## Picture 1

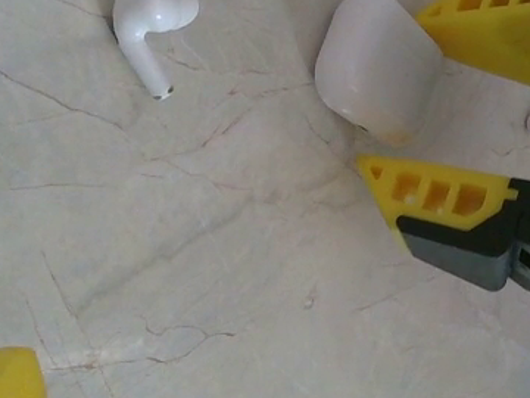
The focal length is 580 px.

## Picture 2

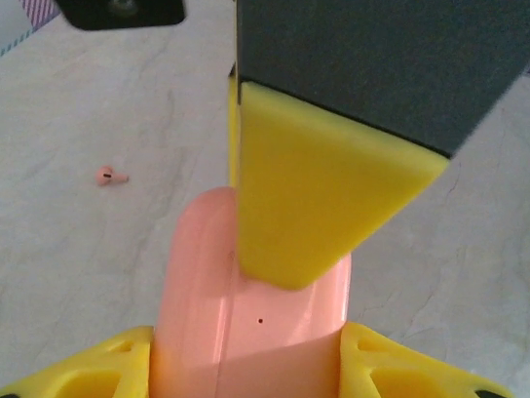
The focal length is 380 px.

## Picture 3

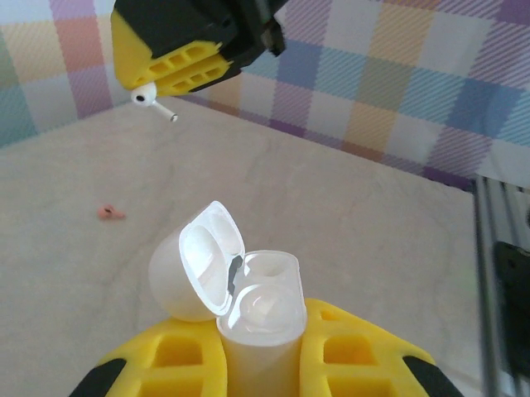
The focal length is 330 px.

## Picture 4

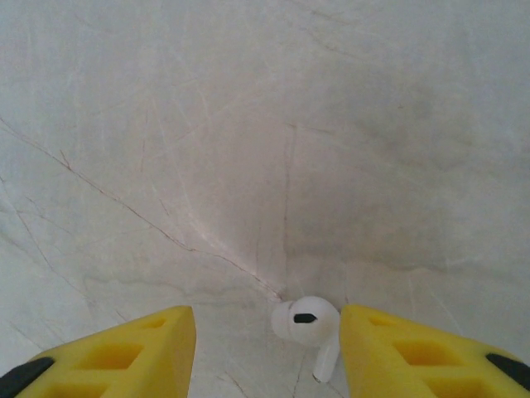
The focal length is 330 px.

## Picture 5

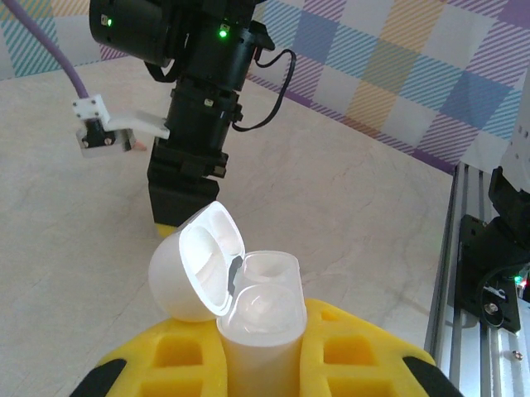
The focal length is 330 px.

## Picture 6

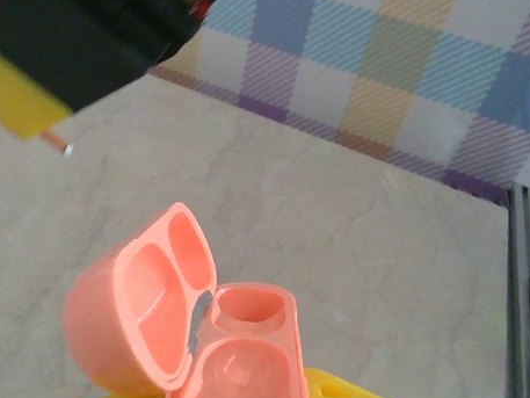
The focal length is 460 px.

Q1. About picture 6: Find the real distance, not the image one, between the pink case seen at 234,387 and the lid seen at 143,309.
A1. Approx. 0.019 m

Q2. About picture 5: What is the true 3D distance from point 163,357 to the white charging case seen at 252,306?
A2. Approx. 0.023 m

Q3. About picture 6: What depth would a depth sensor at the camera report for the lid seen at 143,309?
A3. Approx. 0.070 m

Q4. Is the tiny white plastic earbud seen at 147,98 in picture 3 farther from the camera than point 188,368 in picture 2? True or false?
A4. True

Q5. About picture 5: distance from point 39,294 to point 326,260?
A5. Approx. 0.291 m

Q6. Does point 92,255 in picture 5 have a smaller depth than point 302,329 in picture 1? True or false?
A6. False

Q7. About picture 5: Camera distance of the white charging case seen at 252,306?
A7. Approx. 0.080 m

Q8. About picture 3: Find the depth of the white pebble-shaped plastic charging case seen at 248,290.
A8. Approx. 0.085 m

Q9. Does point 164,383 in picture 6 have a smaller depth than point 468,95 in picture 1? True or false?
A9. True

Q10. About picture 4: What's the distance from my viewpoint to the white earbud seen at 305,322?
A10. Approx. 0.102 m

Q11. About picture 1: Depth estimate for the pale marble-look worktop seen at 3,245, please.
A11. Approx. 0.143 m

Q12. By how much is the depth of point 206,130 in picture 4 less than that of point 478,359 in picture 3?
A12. 0.204 m

